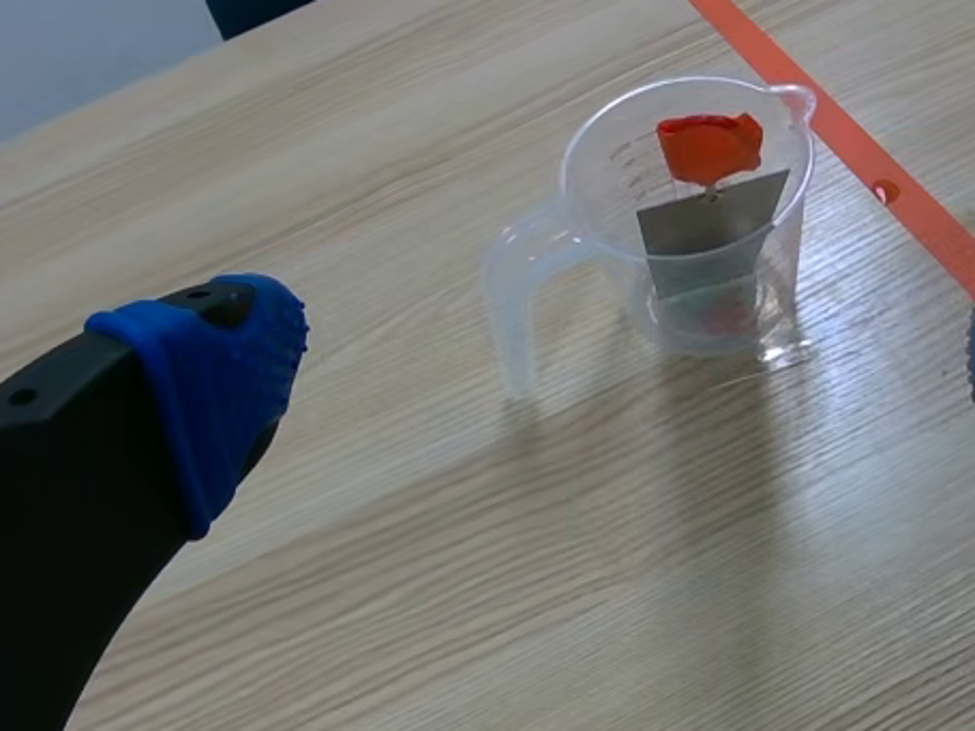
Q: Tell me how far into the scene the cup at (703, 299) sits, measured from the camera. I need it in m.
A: around 0.308 metres
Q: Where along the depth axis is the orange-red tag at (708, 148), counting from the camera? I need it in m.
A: around 0.195 metres
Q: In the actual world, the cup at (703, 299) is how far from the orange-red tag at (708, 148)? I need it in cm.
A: around 12.0 centimetres
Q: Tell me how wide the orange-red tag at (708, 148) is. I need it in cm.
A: around 2.3 centimetres
